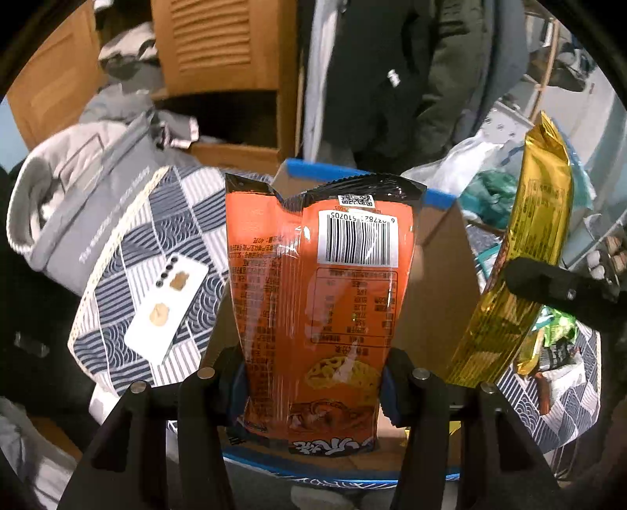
The orange packet @ (x=321, y=263) measures 2.6 in across.
In this photo, of the cardboard box @ (x=441, y=300) and the orange packet @ (x=321, y=263), the more distant one is the cardboard box.
